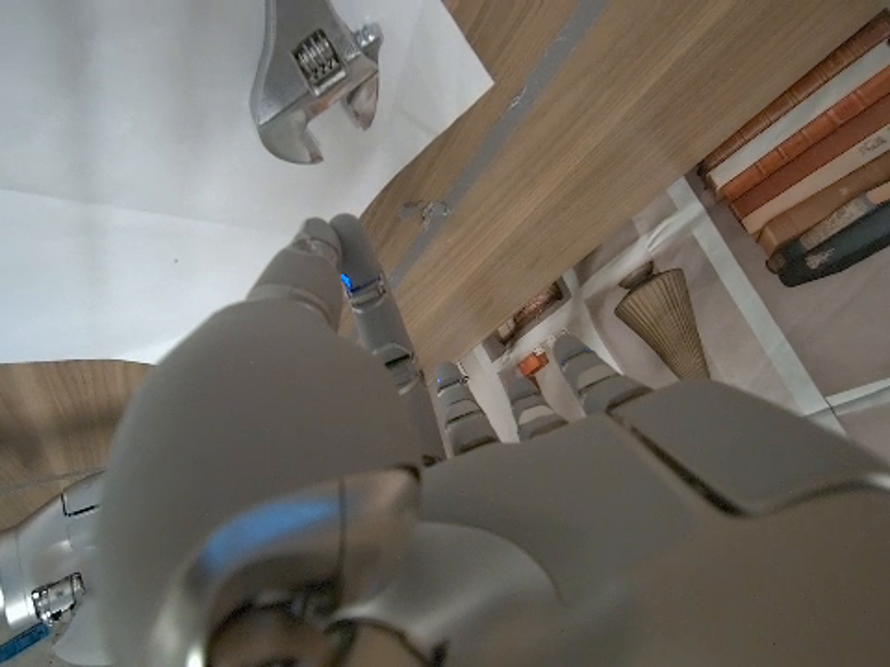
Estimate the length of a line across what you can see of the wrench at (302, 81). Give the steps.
True size ≈ 5.0 cm
Endpoints: (255, 78), (377, 86)
Size in pixels = √((377 − 255)² + (86 − 78)²) = 122 px
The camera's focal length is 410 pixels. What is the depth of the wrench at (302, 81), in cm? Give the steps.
Distance = focal length × true size / size in pixels = 410 × 5.0 / 122 = 16.8 cm
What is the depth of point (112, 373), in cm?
31.5
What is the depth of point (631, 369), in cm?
48.5
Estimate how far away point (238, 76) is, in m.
0.17
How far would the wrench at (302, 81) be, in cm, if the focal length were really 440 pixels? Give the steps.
Distance = focal length × true size / size in pixels = 440 × 5.0 / 122 = 18.0 cm
